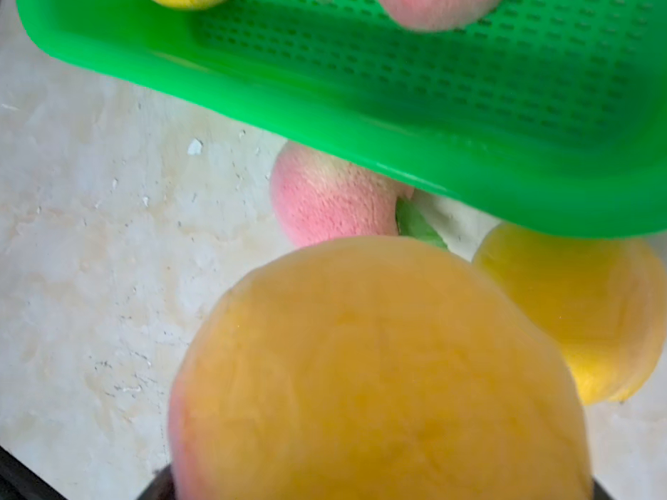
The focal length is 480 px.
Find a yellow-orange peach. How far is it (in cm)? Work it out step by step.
Location: (380, 394)
Edge pixels: (171, 445), (588, 445)
Span in pixels = 588 - 171 = 417 px
Physical span ≈ 6.5 cm
Depth = focal length × physical span / span in pixels = 480 × 6.5 / 417 = 7.5 cm
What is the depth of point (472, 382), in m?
0.071
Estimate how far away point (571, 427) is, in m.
0.074
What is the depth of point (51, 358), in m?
0.375
